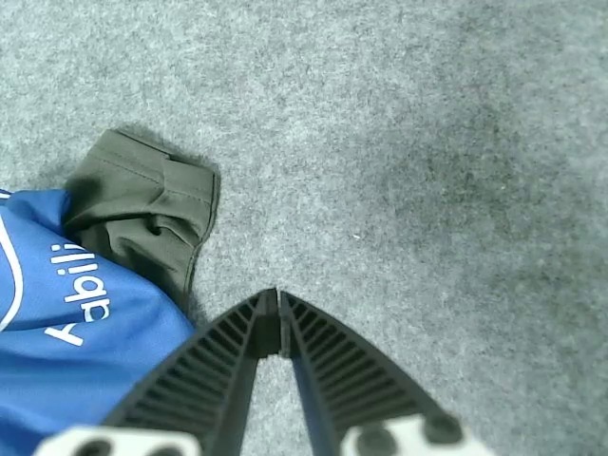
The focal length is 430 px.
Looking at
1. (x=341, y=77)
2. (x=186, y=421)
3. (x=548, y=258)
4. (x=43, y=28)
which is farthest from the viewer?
(x=43, y=28)

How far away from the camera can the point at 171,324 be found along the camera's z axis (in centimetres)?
21.6

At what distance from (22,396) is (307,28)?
225mm

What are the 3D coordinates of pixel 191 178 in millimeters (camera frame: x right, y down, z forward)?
(-58, -27, 225)

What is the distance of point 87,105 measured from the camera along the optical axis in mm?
255

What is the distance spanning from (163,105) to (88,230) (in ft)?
0.264

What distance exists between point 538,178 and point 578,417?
0.112 m

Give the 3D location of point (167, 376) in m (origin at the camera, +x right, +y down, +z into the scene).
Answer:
(-0.028, 0.031, 0.089)

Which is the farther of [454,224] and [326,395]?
[454,224]

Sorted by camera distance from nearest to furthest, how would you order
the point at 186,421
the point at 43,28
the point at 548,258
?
the point at 186,421 < the point at 548,258 < the point at 43,28

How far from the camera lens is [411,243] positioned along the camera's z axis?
0.705 feet

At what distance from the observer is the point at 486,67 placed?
21.3 cm

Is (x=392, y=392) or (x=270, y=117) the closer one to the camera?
(x=392, y=392)

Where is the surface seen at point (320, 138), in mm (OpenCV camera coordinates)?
(10, -48, 227)

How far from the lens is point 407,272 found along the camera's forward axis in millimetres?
215

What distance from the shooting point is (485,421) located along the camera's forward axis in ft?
0.670

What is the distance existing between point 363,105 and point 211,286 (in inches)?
4.95

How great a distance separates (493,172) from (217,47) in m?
0.161

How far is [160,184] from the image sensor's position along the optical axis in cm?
23.0

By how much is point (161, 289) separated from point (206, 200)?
52 millimetres

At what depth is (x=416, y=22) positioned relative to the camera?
22.1 cm

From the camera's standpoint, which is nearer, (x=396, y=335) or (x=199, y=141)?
(x=396, y=335)

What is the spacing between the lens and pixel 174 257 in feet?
0.733
